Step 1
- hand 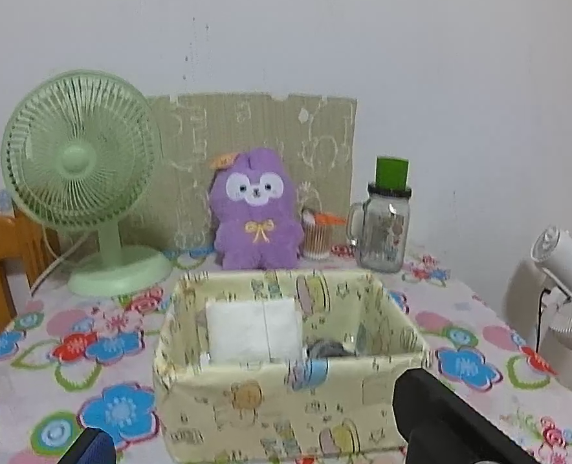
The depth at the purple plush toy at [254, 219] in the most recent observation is 61cm.
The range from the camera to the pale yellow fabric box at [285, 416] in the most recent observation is 26cm.
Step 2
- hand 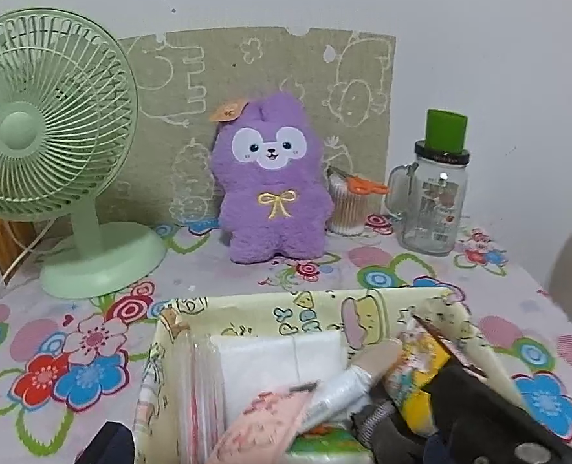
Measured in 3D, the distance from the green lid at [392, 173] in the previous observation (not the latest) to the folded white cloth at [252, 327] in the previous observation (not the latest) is 37cm.
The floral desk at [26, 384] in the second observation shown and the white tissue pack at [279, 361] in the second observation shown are 25cm apart.
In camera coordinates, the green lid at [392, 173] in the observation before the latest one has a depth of 61cm.
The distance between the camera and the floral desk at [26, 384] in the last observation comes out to 29cm.
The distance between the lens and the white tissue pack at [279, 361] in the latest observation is 24cm.
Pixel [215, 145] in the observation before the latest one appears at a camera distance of 70cm.
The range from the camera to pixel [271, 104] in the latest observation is 52cm.
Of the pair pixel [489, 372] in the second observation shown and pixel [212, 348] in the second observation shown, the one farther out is pixel [212, 348] in the second observation shown.
